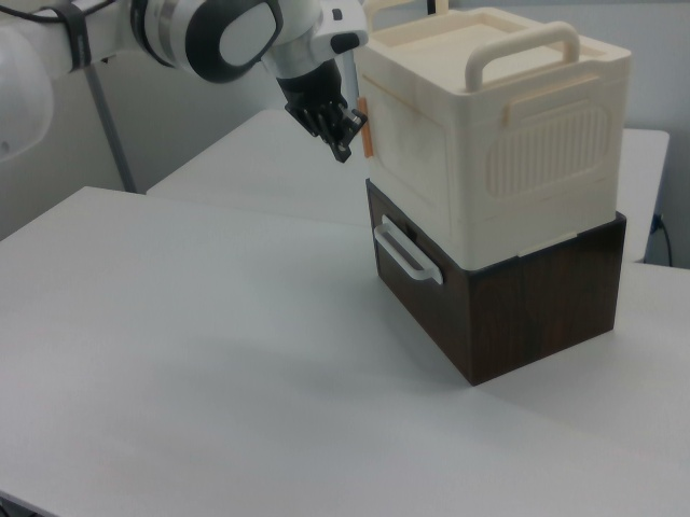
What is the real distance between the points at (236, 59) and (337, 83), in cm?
17.5
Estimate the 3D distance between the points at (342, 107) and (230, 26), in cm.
21.9
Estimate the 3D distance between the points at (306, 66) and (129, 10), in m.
0.195
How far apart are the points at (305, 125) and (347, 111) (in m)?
0.088
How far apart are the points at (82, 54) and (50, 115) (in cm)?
13.4
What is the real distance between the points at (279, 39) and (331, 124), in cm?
15.7
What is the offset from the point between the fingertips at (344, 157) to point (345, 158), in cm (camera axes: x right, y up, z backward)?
0.2, -0.4, 1.5
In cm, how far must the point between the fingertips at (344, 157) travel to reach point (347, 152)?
2.1
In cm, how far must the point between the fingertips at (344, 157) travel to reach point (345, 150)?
2.7
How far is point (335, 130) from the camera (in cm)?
85.8
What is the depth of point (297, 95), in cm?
78.3
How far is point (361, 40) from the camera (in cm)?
73.8
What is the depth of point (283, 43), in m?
0.715
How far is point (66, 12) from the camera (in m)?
0.638
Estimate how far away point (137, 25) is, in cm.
67.9
